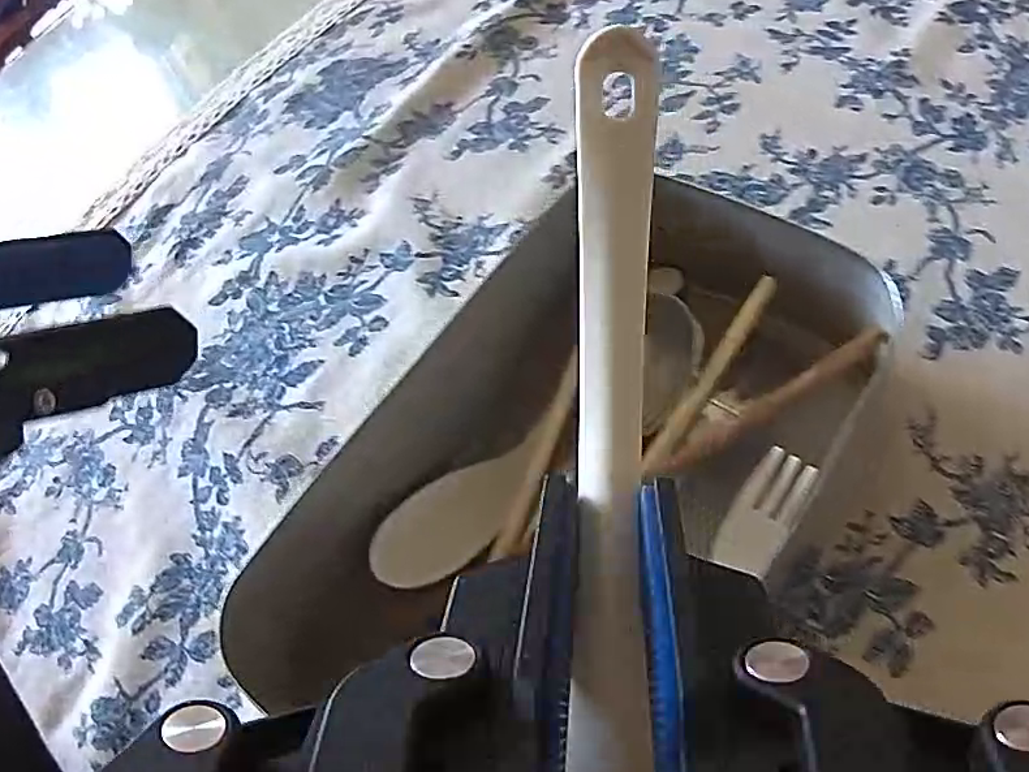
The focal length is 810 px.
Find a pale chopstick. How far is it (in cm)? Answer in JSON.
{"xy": [753, 418], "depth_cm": 25.5}
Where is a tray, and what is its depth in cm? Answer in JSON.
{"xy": [304, 612], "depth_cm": 22.3}
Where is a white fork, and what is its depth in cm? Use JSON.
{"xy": [775, 495], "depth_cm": 23.5}
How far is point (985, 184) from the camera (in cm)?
31.6
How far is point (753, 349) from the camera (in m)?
0.28
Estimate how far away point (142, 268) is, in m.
0.37
